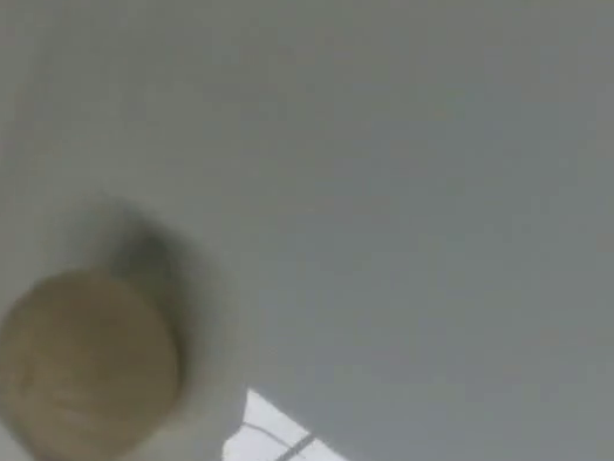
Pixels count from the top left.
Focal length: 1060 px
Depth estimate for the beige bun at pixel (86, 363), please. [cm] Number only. 33.6
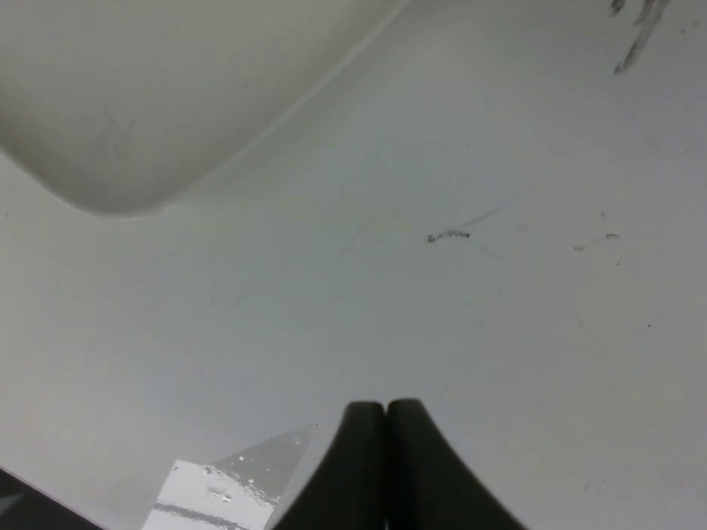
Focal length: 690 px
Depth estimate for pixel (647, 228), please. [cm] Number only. 24.4
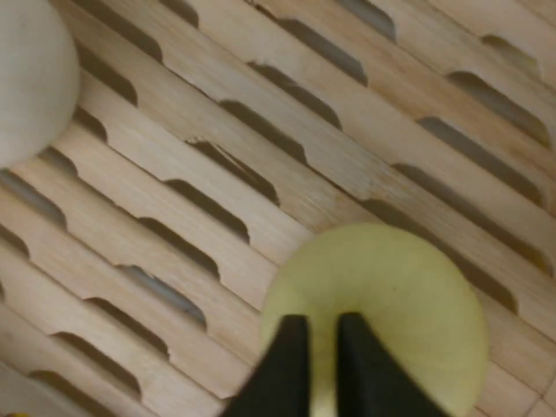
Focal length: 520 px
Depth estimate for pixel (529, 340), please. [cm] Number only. 16.2
